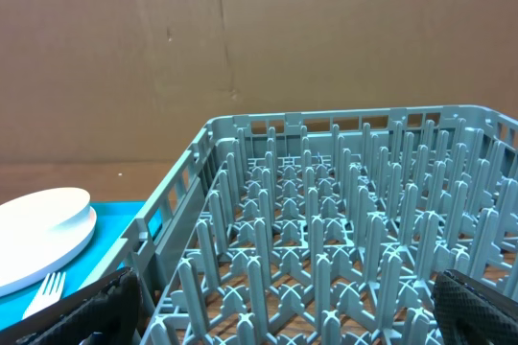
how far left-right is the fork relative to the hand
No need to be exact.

The left/right gap between the gripper fingers and the fork measures 25 centimeters to the left.

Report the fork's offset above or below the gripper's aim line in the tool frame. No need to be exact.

To line the gripper up with the fork in its own frame, it must move 18 centimeters down.

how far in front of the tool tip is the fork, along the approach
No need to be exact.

The forward offset of the fork from the gripper's fingertips along the tool axis is 16 centimeters.

